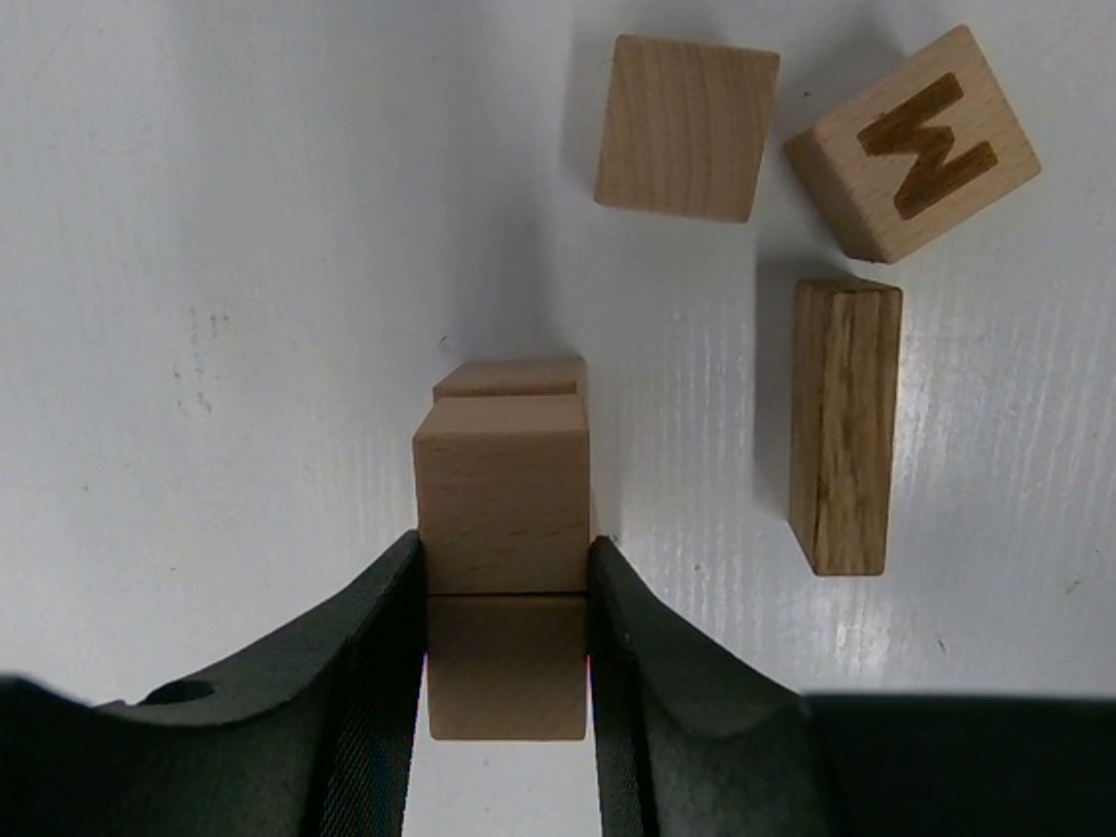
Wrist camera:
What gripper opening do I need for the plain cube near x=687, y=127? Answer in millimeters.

30 millimeters

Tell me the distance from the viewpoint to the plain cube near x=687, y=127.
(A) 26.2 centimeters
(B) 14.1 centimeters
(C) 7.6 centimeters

B

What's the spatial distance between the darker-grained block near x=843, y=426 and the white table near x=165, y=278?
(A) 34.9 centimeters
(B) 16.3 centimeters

B

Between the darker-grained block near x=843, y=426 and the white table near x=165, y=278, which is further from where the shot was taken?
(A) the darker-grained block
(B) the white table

B

